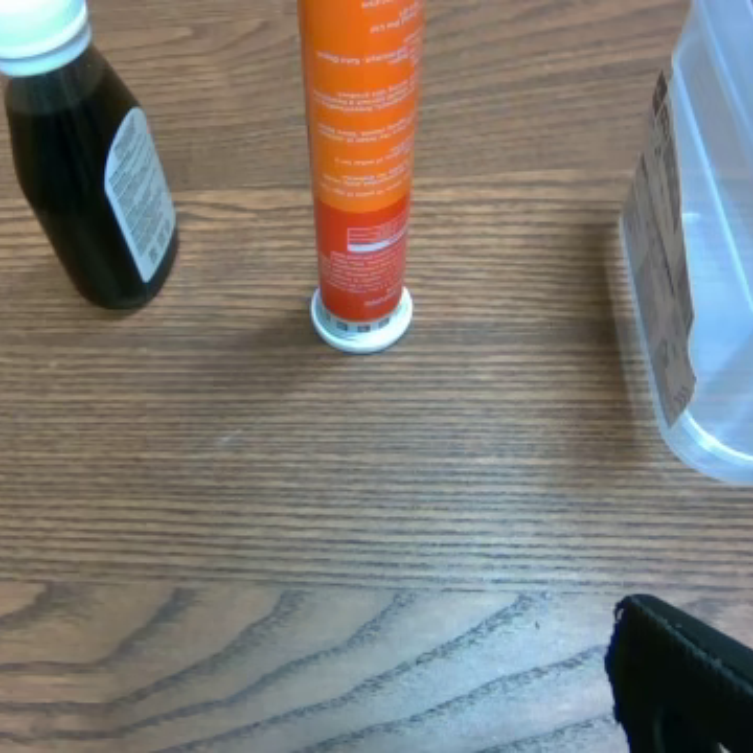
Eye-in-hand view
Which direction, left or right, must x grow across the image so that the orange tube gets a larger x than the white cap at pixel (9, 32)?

right

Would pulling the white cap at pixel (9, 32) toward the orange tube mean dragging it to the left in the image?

no

